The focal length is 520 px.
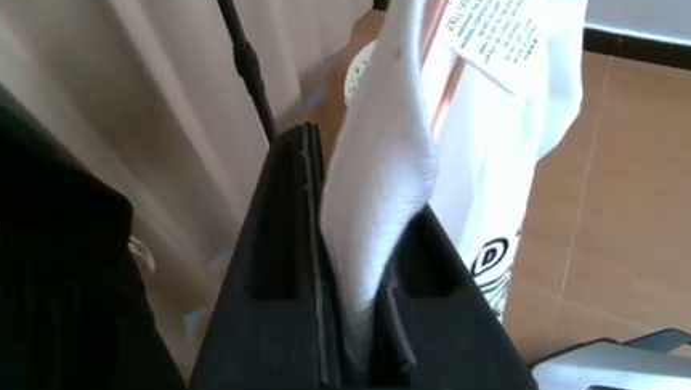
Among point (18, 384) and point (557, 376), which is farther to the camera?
point (557, 376)

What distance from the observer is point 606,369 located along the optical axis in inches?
38.75

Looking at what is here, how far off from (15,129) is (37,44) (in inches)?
10.85

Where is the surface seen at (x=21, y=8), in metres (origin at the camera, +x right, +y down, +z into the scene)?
(-0.407, -0.233, 0.600)

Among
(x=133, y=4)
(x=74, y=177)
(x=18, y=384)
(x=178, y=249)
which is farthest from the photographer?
(x=178, y=249)

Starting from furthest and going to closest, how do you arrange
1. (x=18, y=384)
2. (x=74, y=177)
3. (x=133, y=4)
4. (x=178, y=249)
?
(x=178, y=249) > (x=133, y=4) > (x=74, y=177) > (x=18, y=384)

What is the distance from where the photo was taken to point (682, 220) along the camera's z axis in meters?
1.361

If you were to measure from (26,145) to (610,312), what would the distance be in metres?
1.267

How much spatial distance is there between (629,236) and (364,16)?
979mm

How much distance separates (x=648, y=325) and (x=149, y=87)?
3.908ft

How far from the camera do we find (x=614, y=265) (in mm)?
1333

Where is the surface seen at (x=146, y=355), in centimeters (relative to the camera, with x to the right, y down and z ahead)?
(-15.4, 12.3, 39.3)

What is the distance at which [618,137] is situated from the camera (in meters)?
1.491

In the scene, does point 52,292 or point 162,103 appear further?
point 162,103

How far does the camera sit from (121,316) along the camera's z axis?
0.387 m

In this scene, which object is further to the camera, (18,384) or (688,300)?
(688,300)

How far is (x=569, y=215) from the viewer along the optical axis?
1405mm

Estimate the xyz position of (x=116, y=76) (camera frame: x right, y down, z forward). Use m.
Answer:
(-0.374, -0.193, 0.803)

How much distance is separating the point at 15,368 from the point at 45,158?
0.713 feet

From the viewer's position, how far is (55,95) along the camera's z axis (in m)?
0.708

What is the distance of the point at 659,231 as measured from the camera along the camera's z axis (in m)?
1.357

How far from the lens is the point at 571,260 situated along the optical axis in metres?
1.350

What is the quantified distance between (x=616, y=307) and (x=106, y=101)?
1191mm
